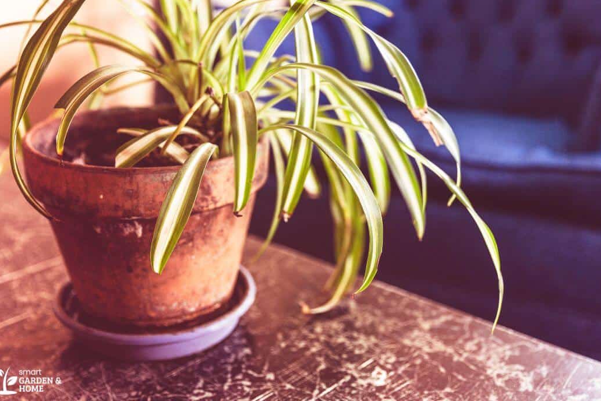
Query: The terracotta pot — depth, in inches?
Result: 22.2
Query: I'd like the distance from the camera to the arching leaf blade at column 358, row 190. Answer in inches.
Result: 21.1
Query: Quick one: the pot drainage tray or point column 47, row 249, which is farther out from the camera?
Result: point column 47, row 249
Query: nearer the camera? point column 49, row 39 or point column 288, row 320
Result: point column 49, row 39
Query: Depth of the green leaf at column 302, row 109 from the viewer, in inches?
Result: 22.7
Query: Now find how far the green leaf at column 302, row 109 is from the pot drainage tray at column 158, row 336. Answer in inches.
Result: 7.2
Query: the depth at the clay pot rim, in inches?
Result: 21.6
